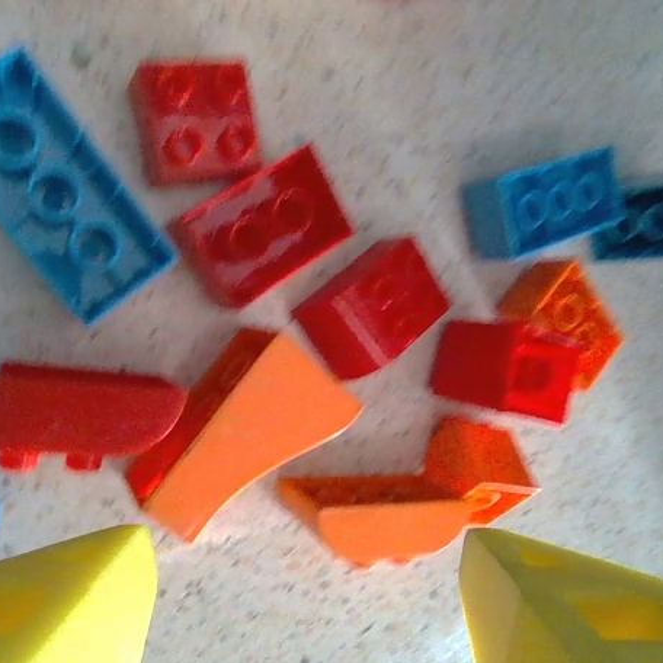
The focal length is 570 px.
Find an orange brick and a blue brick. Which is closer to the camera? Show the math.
Orange brick: at (553, 297), depth ≈ 22.8 cm
Blue brick: at (0, 124), depth ≈ 13.8 cm
Comparison: 13.8 < 22.8
Closer: blue brick
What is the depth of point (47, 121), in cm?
14.3
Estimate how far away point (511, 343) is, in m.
0.192
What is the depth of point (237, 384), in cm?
16.1
